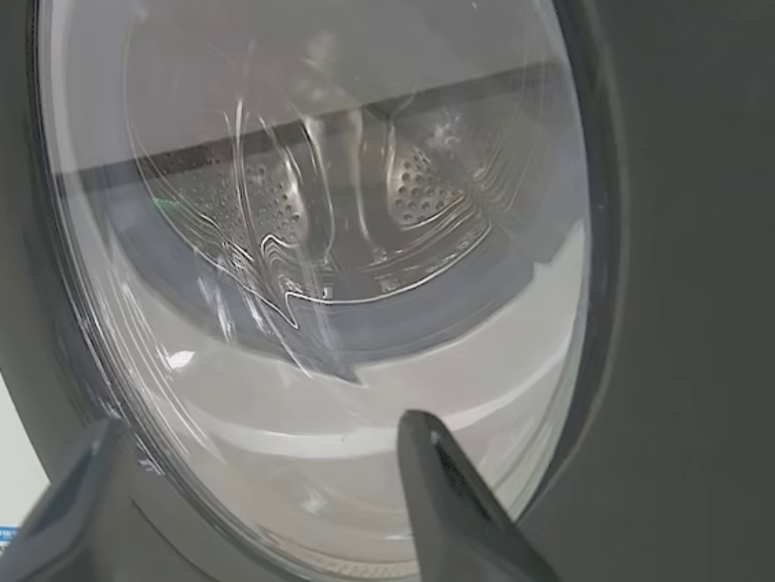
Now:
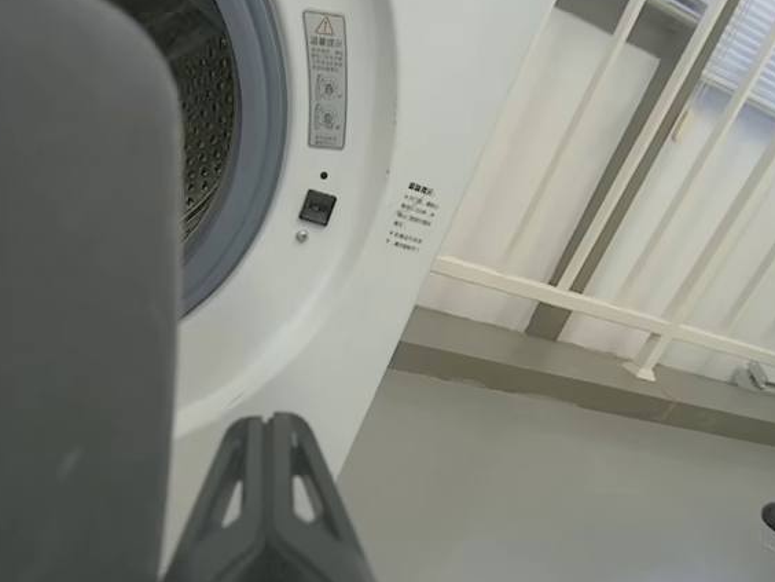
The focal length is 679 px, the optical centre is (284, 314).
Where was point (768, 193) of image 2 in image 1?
out of view
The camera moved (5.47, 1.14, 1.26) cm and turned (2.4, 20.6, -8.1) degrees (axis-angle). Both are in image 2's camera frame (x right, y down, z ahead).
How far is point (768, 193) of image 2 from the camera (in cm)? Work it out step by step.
In image 1: out of view, so can't triangulate
Estimated depth ≈ 138.2 cm
